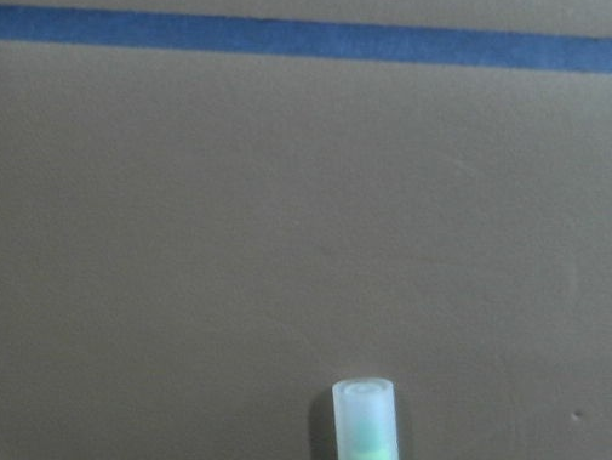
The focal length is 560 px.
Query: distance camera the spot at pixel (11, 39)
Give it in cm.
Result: 15.4 cm
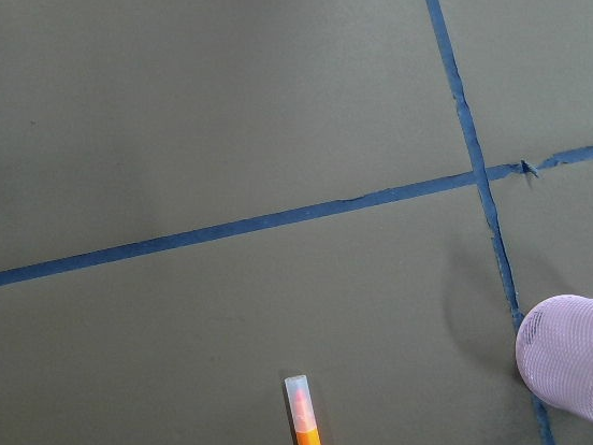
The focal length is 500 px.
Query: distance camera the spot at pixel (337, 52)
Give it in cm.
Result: 38.7 cm
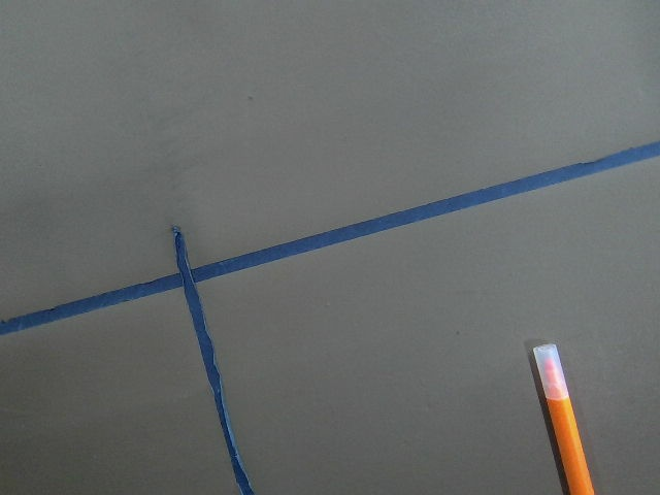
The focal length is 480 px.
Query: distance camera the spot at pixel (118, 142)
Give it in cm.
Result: 34.0 cm
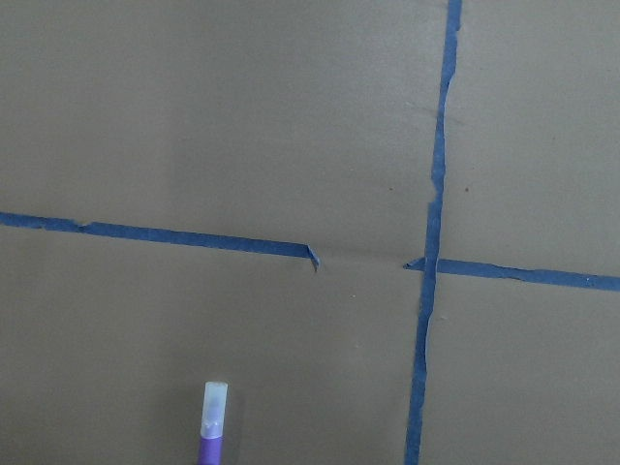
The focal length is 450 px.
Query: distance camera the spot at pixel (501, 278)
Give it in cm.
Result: 32.3 cm
